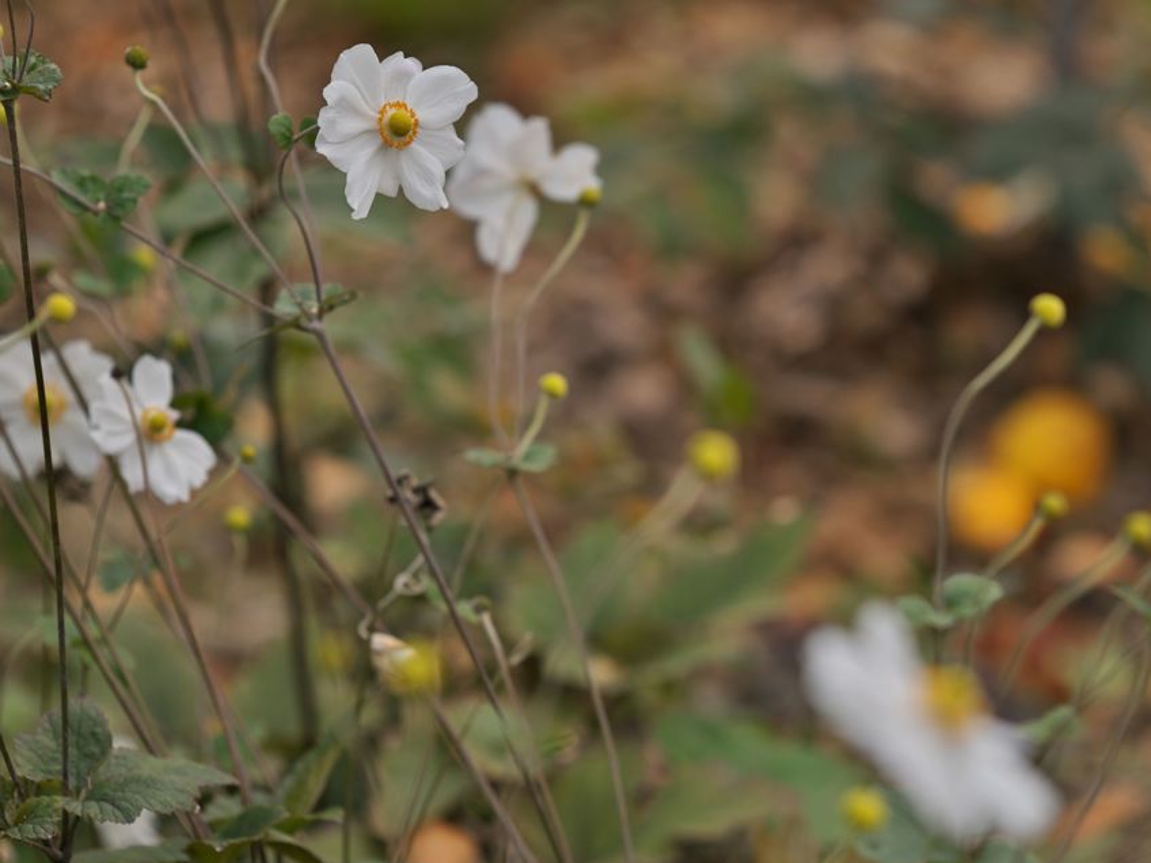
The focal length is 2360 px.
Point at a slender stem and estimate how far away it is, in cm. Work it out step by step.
Location: (950, 438)
Endpoints: (931, 596), (1032, 315)
Size in pixels = √((1032 - 931)² + (596 - 315)²) = 299 px
True size ≈ 8.7 cm
Depth = focal length × true size / size in pixels = 2360 × 8.7 / 299 = 68.7 cm
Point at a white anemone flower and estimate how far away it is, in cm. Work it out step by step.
Location: (925, 730)
Endpoints: (816, 633), (1039, 835)
Size in pixels = √((1039 - 816)² + (835 - 633)²) = 301 px
True size ≈ 7.7 cm
Depth = focal length × true size / size in pixels = 2360 × 7.7 / 301 = 60.4 cm
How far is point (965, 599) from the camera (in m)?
0.684
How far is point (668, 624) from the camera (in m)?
0.972
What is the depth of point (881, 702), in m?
0.596
